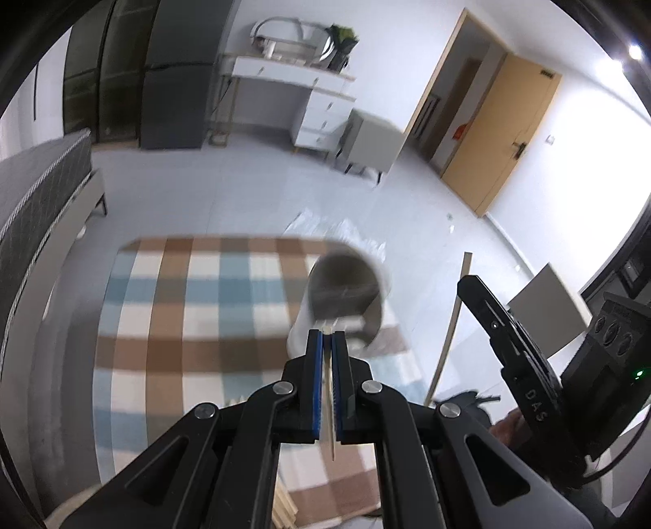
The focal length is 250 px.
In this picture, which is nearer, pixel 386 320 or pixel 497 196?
pixel 386 320

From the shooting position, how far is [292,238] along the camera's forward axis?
0.591 meters

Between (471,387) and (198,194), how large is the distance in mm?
1655

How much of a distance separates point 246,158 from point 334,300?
1.590m

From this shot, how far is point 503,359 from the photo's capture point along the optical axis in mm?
121

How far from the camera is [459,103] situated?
2743 millimetres

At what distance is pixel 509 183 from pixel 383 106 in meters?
1.582

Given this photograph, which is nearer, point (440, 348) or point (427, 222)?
point (440, 348)

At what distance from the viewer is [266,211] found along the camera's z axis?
3.978 feet

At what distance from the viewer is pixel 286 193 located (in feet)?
4.547

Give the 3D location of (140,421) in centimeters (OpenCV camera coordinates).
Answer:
(-26.3, 20.5, 24.1)

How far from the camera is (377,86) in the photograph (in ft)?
5.699

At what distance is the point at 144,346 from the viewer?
315mm

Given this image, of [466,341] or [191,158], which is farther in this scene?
[191,158]

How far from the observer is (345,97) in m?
1.473

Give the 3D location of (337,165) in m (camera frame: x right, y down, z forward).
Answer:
(0.107, -0.918, 1.901)

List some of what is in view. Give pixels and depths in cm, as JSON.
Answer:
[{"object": "white desk", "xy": [290, 73], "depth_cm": 122.8}, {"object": "ochre door", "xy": [500, 134], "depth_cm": 187.2}]

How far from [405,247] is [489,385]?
0.896 meters
